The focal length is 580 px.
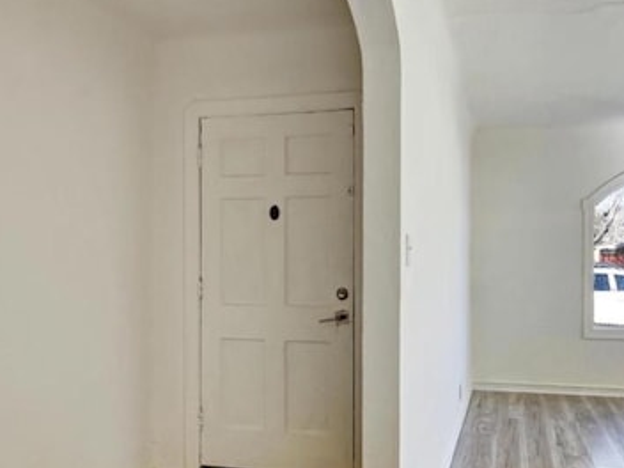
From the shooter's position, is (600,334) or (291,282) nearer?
(291,282)

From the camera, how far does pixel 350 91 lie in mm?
3174

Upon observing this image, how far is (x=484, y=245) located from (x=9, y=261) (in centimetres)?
406

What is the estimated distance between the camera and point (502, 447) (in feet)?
12.2

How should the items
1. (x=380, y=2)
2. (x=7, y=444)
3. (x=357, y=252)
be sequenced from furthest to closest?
1. (x=357, y=252)
2. (x=7, y=444)
3. (x=380, y=2)

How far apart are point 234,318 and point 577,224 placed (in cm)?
347

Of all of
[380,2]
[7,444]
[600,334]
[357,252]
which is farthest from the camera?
[600,334]

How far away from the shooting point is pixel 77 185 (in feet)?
9.82

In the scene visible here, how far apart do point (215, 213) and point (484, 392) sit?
129 inches

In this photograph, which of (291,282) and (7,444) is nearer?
(7,444)

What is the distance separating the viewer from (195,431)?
3.41 meters

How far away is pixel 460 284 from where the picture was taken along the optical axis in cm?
416

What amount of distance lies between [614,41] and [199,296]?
9.18 ft

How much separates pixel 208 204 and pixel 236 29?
100 cm

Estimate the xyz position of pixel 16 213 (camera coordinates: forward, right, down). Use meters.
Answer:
(2.66, -1.28, -0.09)

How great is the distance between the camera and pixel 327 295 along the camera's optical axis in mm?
3206

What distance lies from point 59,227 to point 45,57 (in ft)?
2.60

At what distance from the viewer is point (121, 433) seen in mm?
3244

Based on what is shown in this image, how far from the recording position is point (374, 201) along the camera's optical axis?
2008mm

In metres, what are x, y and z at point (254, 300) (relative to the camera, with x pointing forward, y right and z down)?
(3.35, -0.32, 0.39)

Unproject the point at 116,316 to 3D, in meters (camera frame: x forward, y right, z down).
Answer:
(3.23, -1.05, 0.45)

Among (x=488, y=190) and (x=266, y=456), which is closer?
(x=266, y=456)

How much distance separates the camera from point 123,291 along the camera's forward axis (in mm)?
3290
